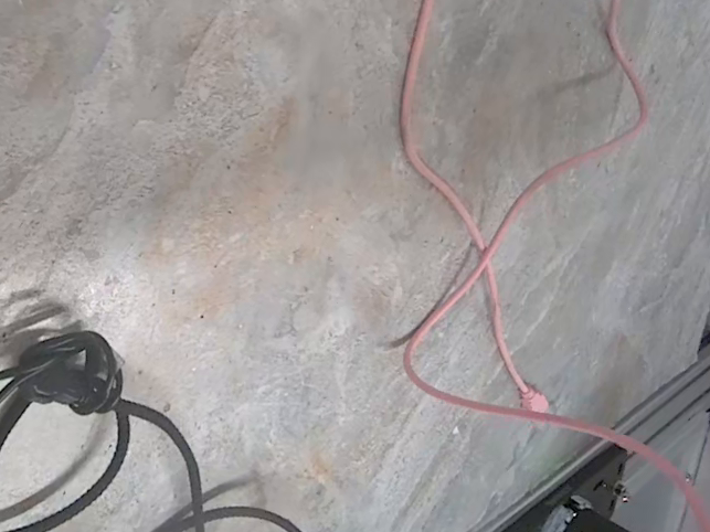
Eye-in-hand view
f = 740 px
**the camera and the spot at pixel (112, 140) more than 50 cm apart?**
nope

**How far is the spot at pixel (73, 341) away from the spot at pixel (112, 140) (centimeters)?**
6.6 cm

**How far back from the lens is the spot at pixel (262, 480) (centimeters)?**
37.4 cm

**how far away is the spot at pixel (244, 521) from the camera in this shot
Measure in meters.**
0.373 m

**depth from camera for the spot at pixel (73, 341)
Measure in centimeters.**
23.9 cm

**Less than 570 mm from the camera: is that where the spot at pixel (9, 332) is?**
yep

